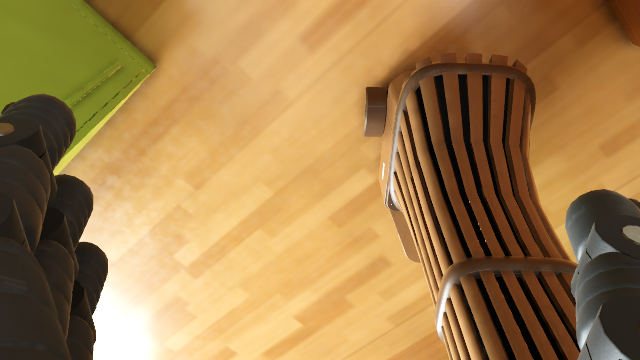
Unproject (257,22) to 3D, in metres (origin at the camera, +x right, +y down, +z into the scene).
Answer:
(-0.175, -0.441, 1.340)

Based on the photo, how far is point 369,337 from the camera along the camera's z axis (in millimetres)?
1953

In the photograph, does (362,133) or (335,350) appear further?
(335,350)

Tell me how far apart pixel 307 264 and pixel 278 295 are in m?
0.19

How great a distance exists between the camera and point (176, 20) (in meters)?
1.34

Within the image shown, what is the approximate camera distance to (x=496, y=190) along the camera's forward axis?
103.8 cm

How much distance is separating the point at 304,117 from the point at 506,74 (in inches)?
23.76

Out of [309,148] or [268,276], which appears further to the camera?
[268,276]

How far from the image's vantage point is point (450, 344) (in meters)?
0.83

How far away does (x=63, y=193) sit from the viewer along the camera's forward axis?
4.84 inches

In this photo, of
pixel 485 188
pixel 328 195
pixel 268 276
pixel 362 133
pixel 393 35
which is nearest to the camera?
pixel 485 188

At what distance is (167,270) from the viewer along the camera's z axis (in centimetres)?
178.0

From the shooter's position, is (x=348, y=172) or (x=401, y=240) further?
(x=348, y=172)

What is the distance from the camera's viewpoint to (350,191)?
1.61 metres

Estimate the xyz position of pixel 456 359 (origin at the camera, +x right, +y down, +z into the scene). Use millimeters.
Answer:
(226, 297, 791)

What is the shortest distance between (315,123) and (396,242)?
0.54 meters

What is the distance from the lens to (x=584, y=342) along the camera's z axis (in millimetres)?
97

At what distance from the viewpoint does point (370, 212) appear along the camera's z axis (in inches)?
65.07

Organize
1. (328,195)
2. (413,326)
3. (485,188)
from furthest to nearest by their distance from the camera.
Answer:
(413,326) > (328,195) > (485,188)

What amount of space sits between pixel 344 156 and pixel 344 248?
372 millimetres

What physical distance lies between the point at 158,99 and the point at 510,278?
1114 mm

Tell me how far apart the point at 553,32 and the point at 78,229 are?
4.891 feet

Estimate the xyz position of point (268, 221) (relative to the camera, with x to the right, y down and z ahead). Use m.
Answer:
(-0.180, 0.145, 1.671)
